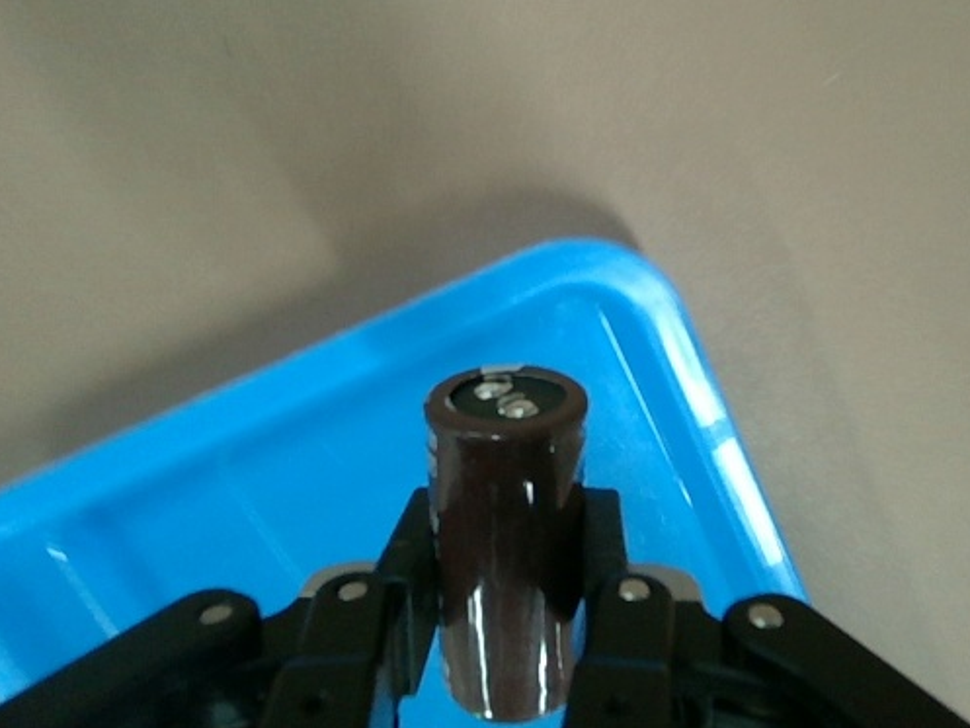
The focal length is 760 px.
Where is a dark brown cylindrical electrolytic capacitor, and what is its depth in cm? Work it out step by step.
Location: (504, 426)
Endpoints: (438, 543), (578, 543)
Apparent span = 578 - 438 = 140 px
Physical span: about 2.6 cm
Depth = focal length * physical span / apparent span = 760 * 2.6 / 140 = 14.1 cm
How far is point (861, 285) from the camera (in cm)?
26.4
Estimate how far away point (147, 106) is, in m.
0.238
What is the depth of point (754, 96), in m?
0.248
